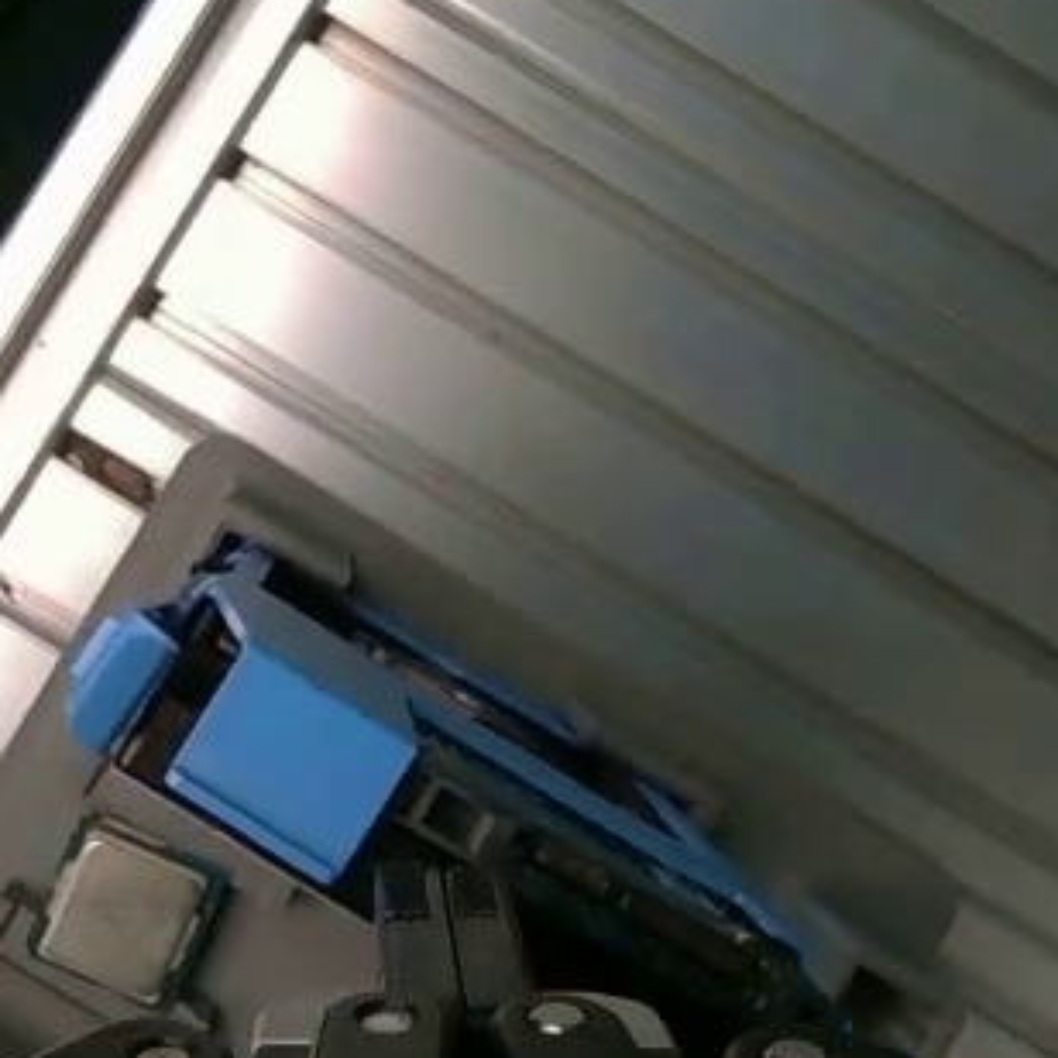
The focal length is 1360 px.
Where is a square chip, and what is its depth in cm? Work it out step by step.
Pixel: (121, 905)
Opposite edges: (60, 883), (196, 949)
Apparent size = sqrt((196 - 60)**2 + (949 - 883)**2) = 151 px
Actual size ~ 3.5 cm
Distance from the camera = focal length * actual size / apparent size = 1360 * 3.5 / 151 = 31.5 cm
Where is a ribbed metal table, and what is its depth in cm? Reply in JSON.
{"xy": [908, 80], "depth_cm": 33.5}
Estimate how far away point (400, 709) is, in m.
0.19
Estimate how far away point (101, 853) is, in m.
0.31
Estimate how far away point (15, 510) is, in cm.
33.5
